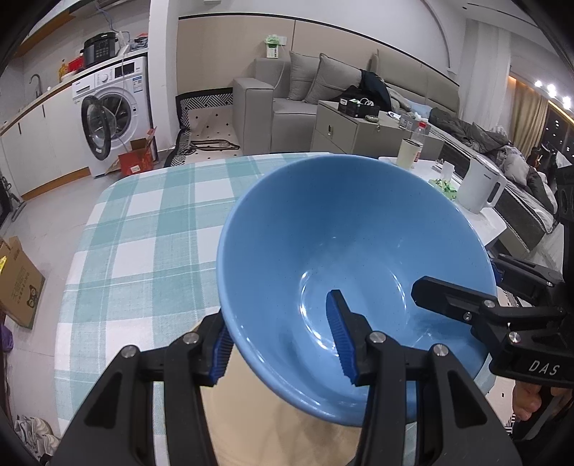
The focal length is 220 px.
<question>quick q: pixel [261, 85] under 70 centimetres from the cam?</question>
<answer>No.</answer>
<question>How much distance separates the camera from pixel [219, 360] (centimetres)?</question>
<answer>7.2</answer>
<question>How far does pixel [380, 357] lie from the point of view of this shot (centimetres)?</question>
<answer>6.6</answer>
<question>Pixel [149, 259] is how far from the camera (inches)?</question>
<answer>11.5</answer>
